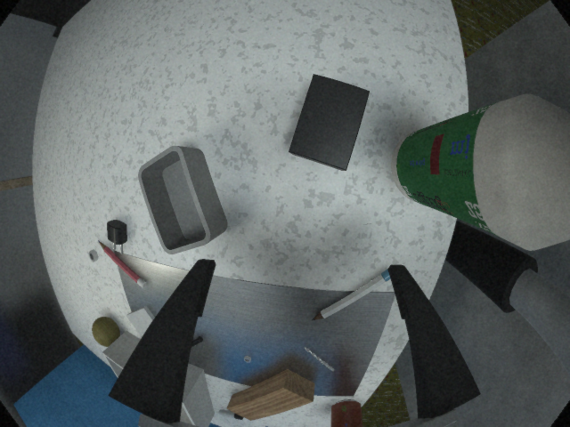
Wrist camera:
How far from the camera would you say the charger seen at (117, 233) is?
~223 millimeters
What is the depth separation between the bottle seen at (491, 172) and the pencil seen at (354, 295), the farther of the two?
~146 millimeters
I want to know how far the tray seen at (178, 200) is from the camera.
~216 millimeters
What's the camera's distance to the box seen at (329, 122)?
~147 millimeters
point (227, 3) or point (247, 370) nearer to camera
Point (227, 3)
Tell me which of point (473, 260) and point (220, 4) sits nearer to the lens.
Point (220, 4)
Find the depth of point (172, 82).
~192 millimeters
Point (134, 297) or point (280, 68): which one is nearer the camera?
Point (280, 68)
